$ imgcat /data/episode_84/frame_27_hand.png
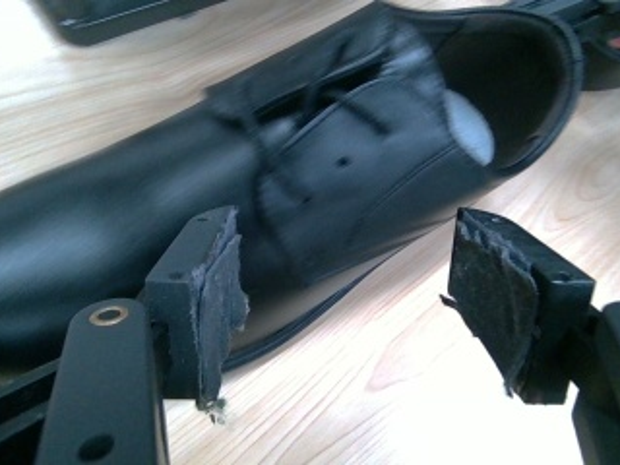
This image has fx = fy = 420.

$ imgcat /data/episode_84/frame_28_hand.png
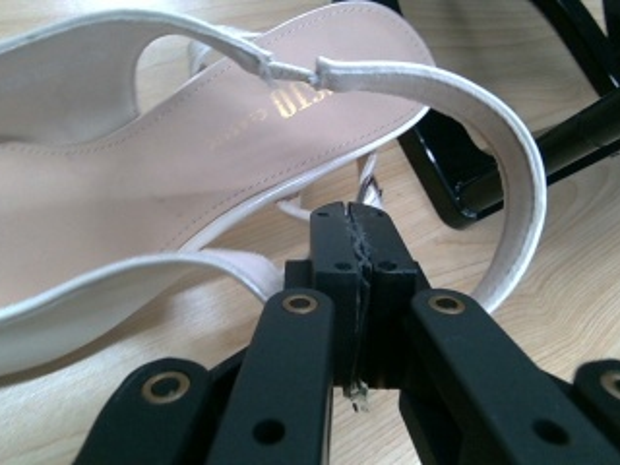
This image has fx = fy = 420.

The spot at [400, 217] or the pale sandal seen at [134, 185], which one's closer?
the pale sandal seen at [134, 185]
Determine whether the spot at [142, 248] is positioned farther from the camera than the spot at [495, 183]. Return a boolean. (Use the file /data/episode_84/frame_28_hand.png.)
false
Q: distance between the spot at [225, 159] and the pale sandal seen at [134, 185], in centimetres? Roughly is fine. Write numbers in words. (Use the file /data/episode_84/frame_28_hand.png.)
three centimetres
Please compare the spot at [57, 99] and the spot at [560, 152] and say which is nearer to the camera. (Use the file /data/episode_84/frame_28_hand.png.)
the spot at [57, 99]
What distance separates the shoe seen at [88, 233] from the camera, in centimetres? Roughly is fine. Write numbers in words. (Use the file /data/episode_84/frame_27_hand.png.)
twelve centimetres
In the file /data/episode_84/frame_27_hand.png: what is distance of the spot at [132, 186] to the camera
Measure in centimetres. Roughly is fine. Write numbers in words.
thirteen centimetres
